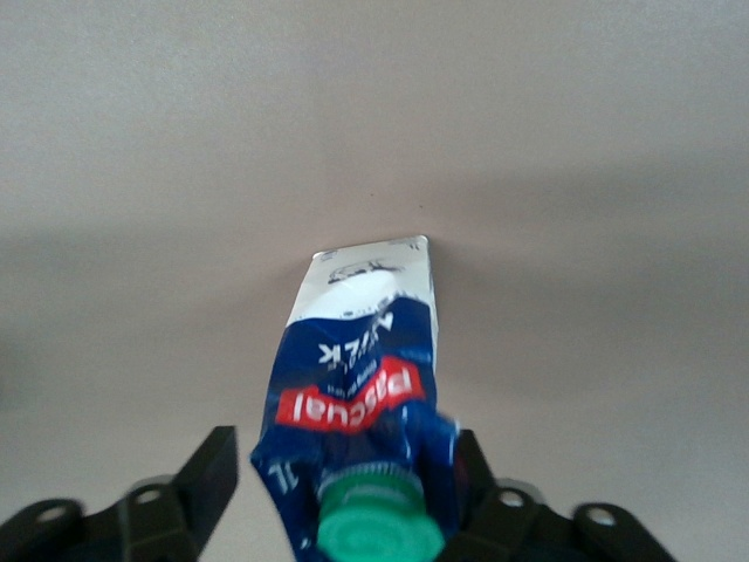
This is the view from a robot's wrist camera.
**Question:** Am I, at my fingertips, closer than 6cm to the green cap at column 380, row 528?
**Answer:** Yes

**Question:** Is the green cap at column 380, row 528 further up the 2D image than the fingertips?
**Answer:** No

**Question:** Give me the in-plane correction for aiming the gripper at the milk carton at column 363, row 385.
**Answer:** Right: 0.6cm, up: 2.8cm

